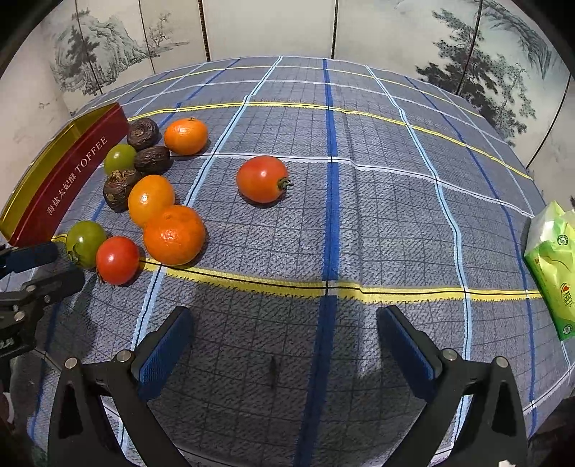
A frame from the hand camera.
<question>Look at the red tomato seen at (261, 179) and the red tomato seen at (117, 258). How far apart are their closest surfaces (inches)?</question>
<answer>approx. 3.0 inches</answer>
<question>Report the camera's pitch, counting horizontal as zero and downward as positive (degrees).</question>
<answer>approx. 58 degrees</answer>
